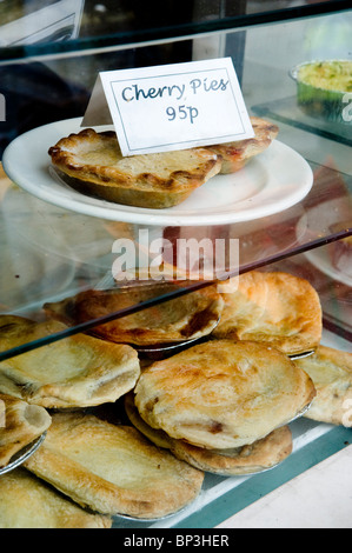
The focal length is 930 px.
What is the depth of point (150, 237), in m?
0.628
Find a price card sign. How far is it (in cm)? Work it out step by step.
Pixel: (171, 106)
Endpoints: (87, 108), (244, 105)
Span in pixels = √((244 − 87)² + (108 − 105)²) = 157 px
True span ≈ 11.0 cm
Distance = focal length × true span / span in pixels = 930 × 11.0 / 157 = 65.2 cm
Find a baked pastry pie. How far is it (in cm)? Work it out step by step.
Pixel: (221, 394)
Endpoints: (134, 399), (313, 387)
Span in pixels = √((313 − 134)² + (399 − 387)²) = 179 px
True span ≈ 13.1 cm
Distance = focal length × true span / span in pixels = 930 × 13.1 / 179 = 68.1 cm
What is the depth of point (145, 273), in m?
0.605
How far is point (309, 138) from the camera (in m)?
0.779
